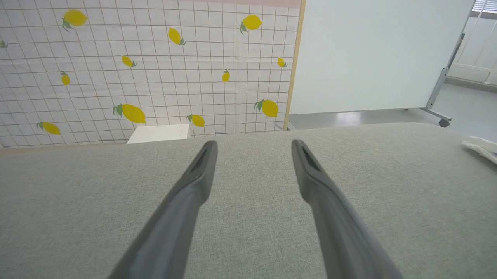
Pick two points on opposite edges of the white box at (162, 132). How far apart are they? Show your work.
Real size ≈ 23.1 cm
Edge pixels: (131, 135), (188, 130)
Size in the image = √((188 - 131)² + (135 - 130)²) = 57 px
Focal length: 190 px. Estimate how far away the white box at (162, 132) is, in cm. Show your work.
Depth = focal length × real size / size in the image = 190 × 23.1 / 57 = 77.0 cm
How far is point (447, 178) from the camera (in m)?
0.28
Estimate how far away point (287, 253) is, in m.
0.19
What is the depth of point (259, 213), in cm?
22.3
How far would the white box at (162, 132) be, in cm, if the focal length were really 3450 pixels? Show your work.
Depth = focal length × real size / size in the image = 3450 × 23.1 / 57 = 1398.2 cm
